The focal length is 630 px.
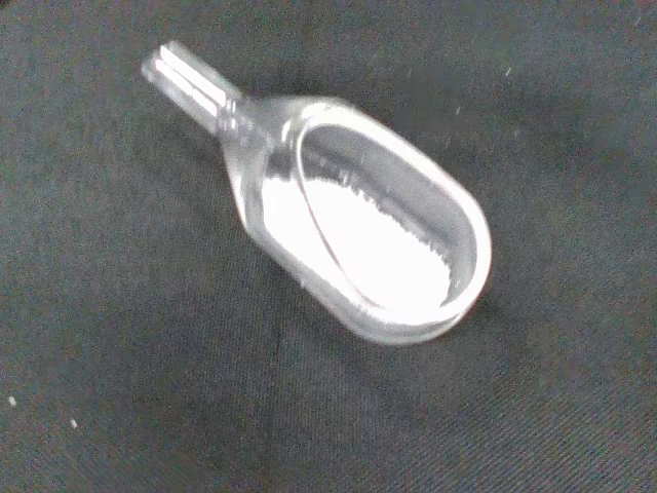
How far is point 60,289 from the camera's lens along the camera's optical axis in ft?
0.461

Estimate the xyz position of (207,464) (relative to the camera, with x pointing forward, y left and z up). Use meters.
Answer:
(0.117, 0.023, -0.040)

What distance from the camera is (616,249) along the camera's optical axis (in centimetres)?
14.5

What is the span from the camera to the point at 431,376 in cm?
12.7

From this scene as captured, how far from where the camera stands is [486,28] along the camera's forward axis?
0.633ft

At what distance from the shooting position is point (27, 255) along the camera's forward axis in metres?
0.146

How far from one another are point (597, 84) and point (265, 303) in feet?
0.374

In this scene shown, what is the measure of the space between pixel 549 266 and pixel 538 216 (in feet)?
0.048

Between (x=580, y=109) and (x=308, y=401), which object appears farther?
(x=580, y=109)

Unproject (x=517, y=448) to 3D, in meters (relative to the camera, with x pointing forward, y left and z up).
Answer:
(0.118, -0.035, -0.038)

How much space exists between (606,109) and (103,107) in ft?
0.453

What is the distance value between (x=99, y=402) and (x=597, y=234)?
0.115 m

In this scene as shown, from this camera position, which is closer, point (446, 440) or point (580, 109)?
point (446, 440)

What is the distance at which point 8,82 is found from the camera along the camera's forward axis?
0.597ft

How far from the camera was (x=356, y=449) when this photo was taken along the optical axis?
0.119 m

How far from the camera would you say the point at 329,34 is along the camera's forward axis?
193 millimetres

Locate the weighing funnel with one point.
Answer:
(359, 236)
